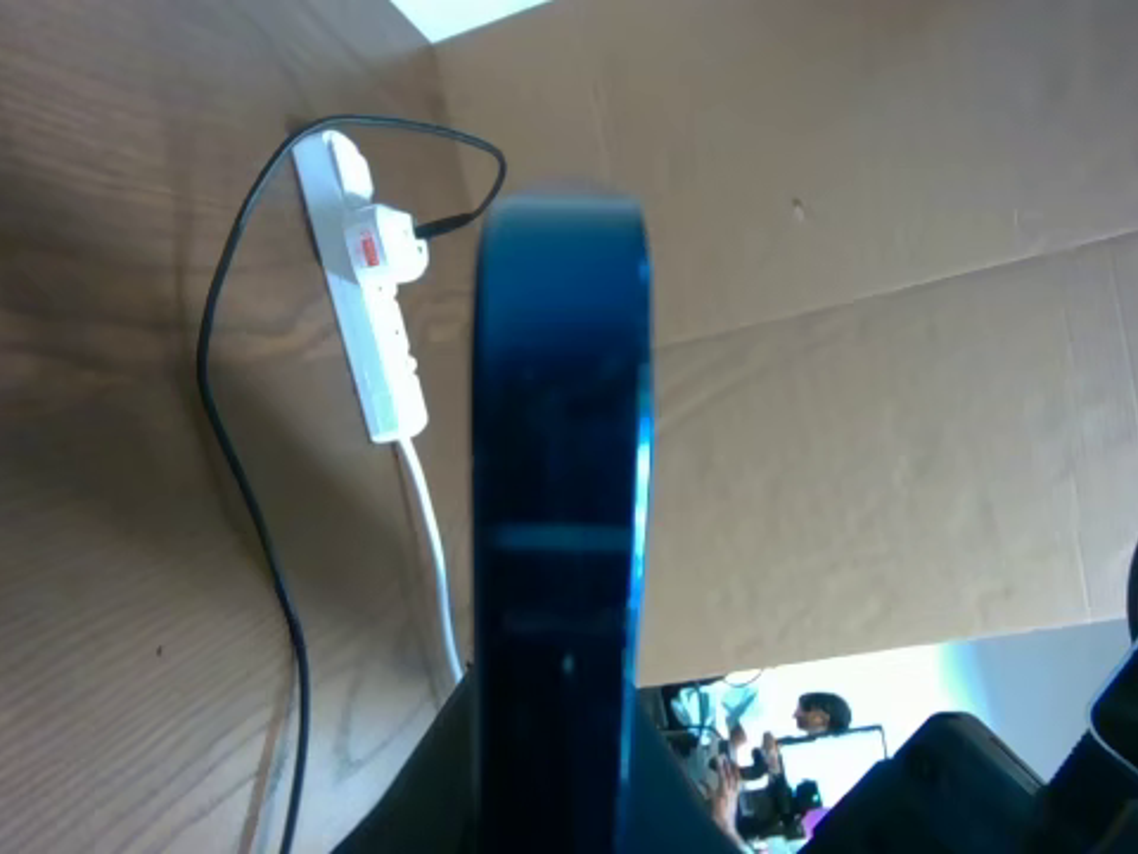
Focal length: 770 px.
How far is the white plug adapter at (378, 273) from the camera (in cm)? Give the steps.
Real size ~ 20.3 cm
Edges: (341, 134), (421, 430)
Size in the image = sqrt((421 - 341)**2 + (430 - 134)**2) = 307 px
Depth = focal length * real size / size in the image = 770 * 20.3 / 307 = 50.9 cm
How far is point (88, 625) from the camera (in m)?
0.267
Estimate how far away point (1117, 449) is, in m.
0.801
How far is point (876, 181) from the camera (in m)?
0.820
